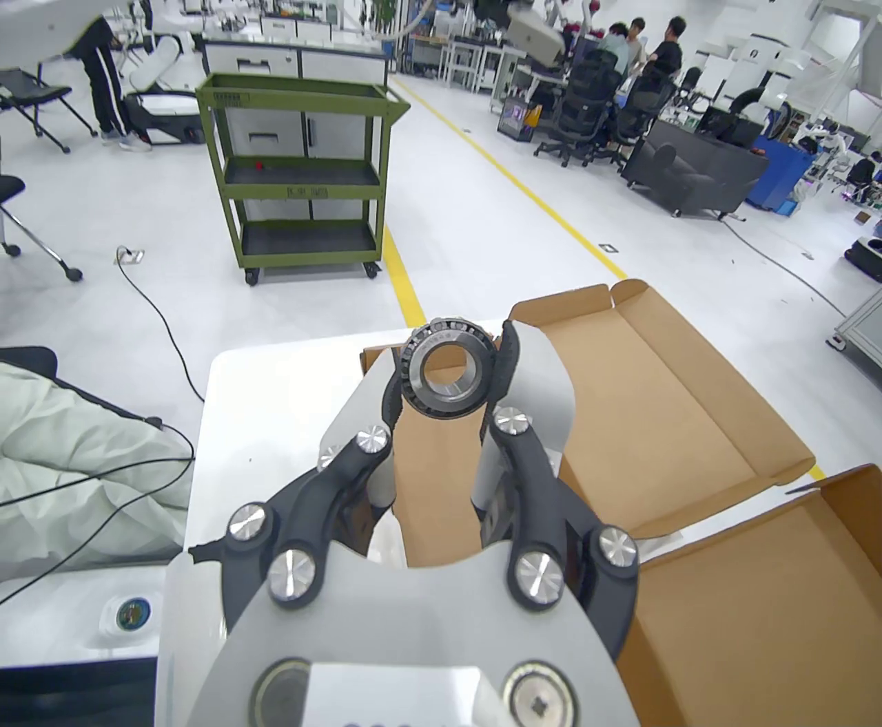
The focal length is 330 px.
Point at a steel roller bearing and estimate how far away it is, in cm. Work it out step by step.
Location: (455, 400)
Edges: (448, 318), (448, 418)
Apparent size = 418 - 318 = 100 px
True size ≈ 3.7 cm
Distance = focal length × true size / apparent size = 330 × 3.7 / 100 = 12.2 cm
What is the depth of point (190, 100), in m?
2.491
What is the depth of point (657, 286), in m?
1.940
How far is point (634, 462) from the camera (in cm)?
37.8
